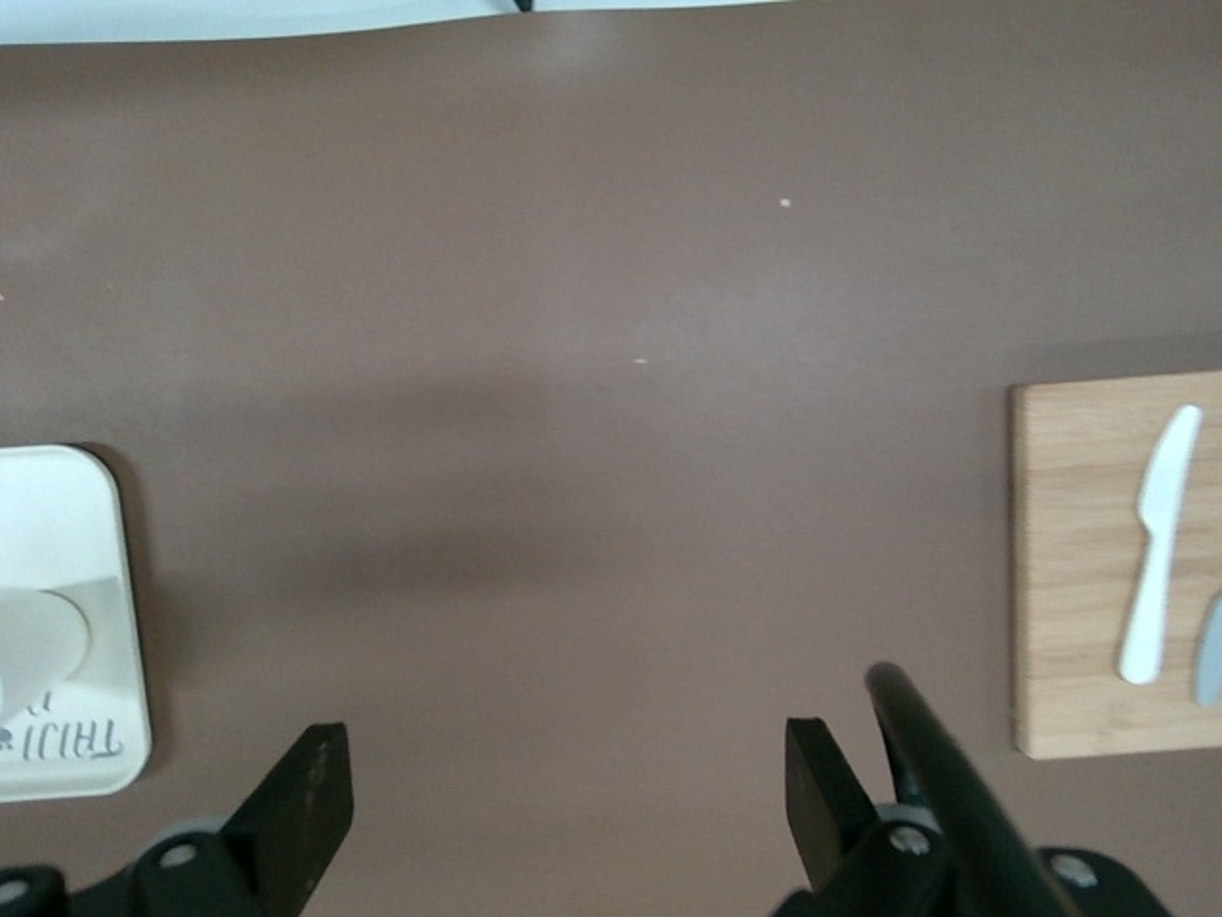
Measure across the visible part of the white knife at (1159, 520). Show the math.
Actual size: about 16.9 cm
Edges: (1133, 682), (1177, 410)
Size in pixels = sqrt((1177 - 1133)^2 + (682 - 410)^2) = 276 px
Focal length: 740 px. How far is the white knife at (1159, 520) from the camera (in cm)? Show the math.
Depth = focal length * actual size / size in pixels = 740 * 16.9 / 276 = 45.3 cm
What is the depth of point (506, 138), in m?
0.430
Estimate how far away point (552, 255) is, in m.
0.437
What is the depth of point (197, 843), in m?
0.107
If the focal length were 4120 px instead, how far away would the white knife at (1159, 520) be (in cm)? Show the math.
Depth = focal length * actual size / size in pixels = 4120 * 16.9 / 276 = 252.3 cm
